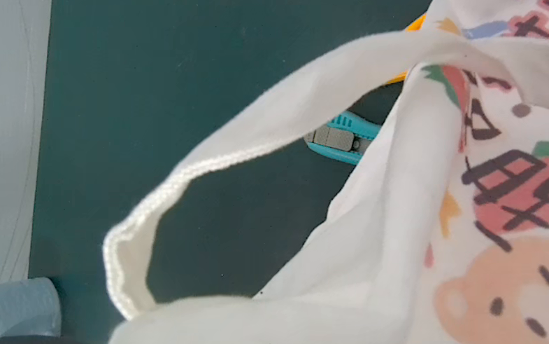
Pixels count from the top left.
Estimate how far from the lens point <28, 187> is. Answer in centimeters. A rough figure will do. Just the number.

73

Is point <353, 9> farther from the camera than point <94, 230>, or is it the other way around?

point <94, 230>

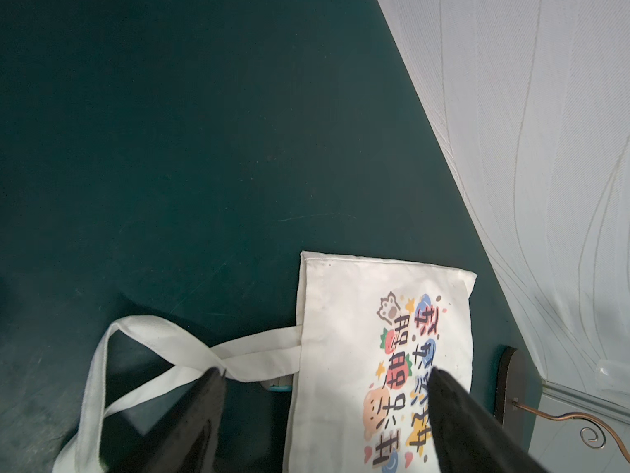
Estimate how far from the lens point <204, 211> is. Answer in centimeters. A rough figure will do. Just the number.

26

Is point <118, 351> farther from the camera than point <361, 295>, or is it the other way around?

point <361, 295>

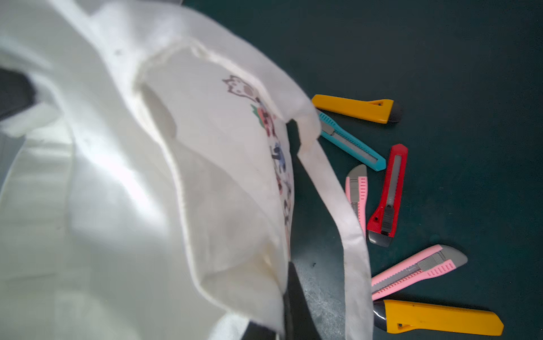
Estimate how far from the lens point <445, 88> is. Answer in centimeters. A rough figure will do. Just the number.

31

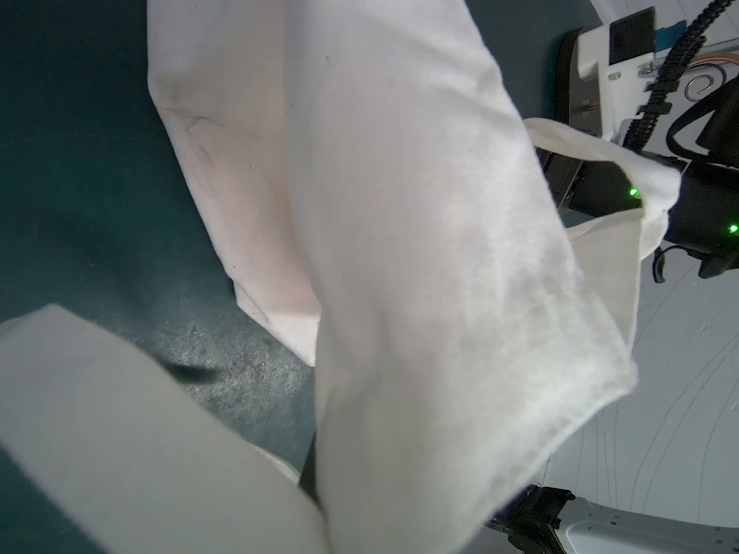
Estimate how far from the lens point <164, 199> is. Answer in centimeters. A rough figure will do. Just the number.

20

